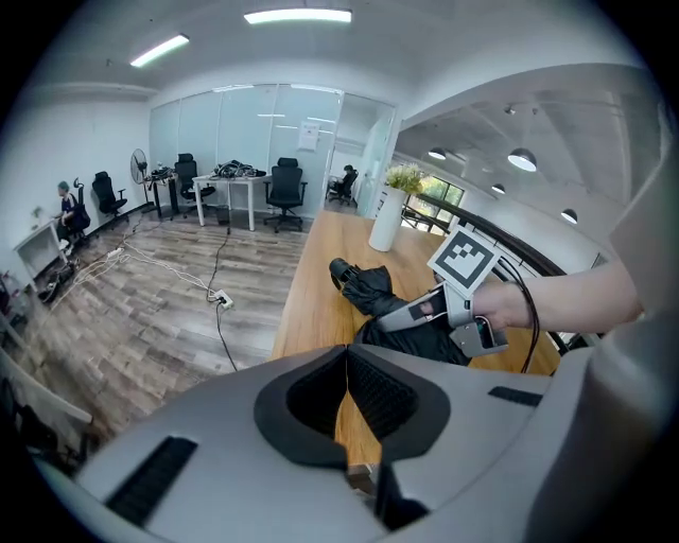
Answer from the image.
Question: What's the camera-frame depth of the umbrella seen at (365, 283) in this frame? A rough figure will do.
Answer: 29 centimeters

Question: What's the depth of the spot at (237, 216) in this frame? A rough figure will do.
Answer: 250 centimeters

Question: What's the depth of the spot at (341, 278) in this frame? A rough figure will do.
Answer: 33 centimeters

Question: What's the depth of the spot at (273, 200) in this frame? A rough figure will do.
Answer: 215 centimeters

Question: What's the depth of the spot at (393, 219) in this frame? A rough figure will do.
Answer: 56 centimeters

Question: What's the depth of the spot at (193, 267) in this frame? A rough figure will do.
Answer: 131 centimeters

